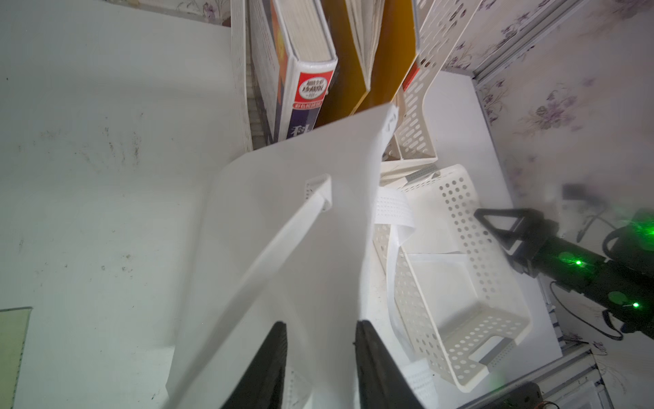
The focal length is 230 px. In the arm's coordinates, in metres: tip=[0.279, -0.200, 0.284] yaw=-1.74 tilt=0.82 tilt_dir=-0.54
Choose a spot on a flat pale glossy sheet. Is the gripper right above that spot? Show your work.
Flat pale glossy sheet: at (435, 284)
Where the gripper would land: (256, 289)
Error right in the picture ≈ 0.338 m
Error up in the picture ≈ 0.002 m
Picture right, in the arm's axes = (cos(yaw), sin(yaw)) = (cos(-1.74), sin(-1.74)) = (-0.168, -0.986)
Picture up, in the arm's axes = (-sin(yaw), cos(yaw)) = (0.986, -0.168)
Move = error right * picture right + error up * picture up = 0.338 * (-0.168, -0.986) + 0.002 * (0.986, -0.168) = (-0.055, -0.334) m
Goal = tip + move = (0.279, -0.200) + (-0.055, -0.334) = (0.224, -0.534) m
Distance to move = sqrt((-0.055)^2 + (-0.334)^2) = 0.338 m
Lined up (within 0.02 m)? 0.338 >= 0.02, so no
